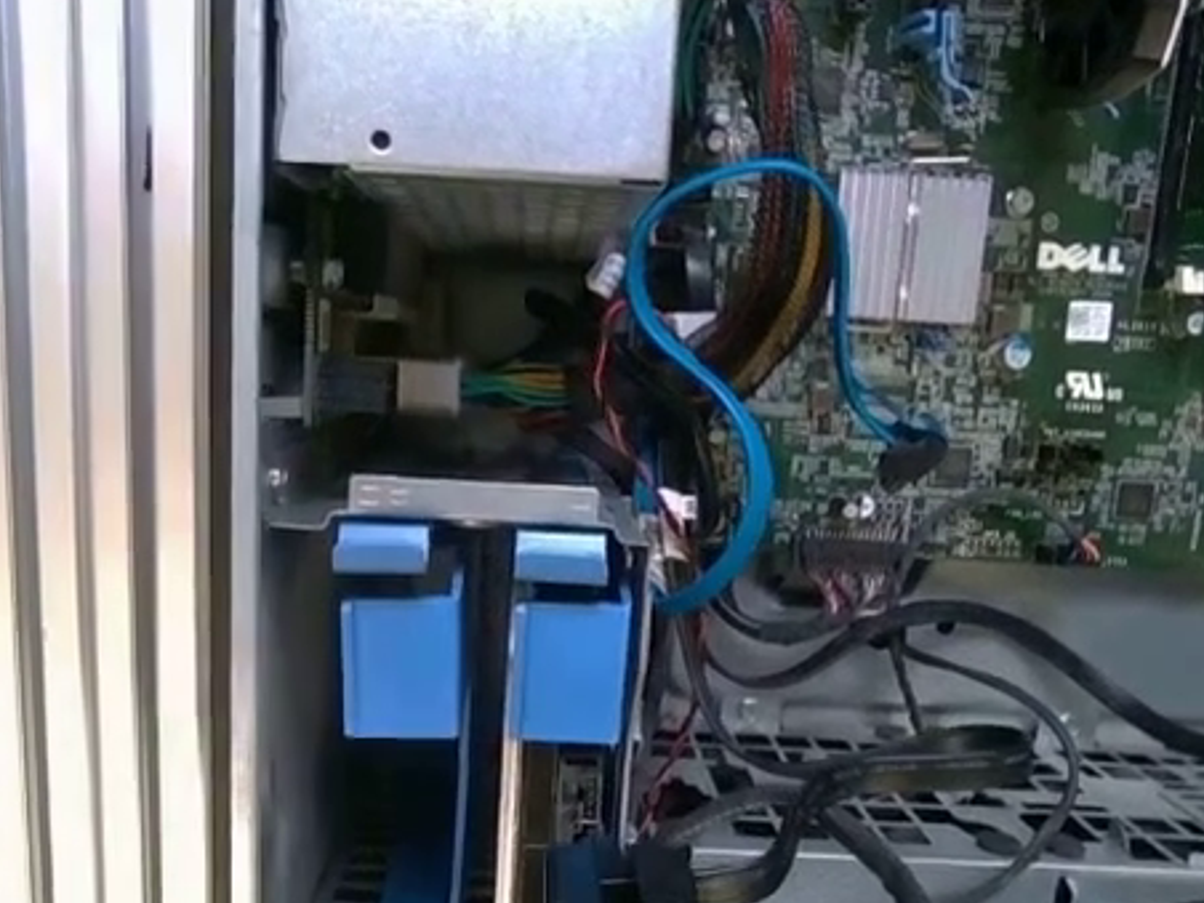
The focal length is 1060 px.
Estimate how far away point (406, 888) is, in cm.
27.6
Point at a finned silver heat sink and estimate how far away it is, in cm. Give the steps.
Position in the image: (912, 238)
Edge pixels: (908, 323), (917, 164)
Span in the image = sqrt((917 - 908)**2 + (323 - 164)**2) = 159 px
Actual span ~ 4.5 cm
Distance = focal length * actual span / span in the image = 1060 * 4.5 / 159 = 30.0 cm
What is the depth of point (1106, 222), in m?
0.30
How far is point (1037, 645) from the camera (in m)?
0.34
